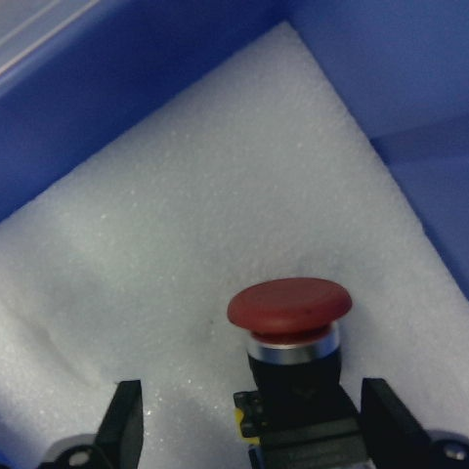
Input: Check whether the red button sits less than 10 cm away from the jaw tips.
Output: Yes
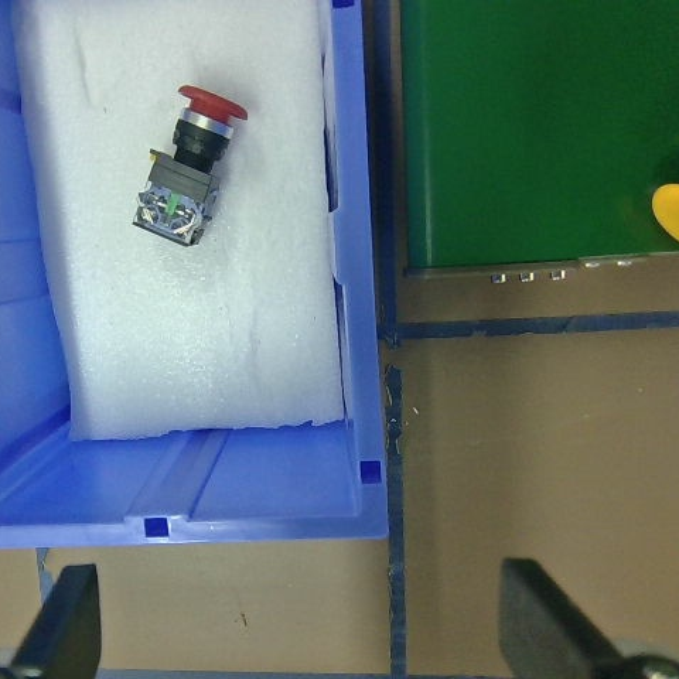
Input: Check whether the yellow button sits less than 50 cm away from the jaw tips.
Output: Yes
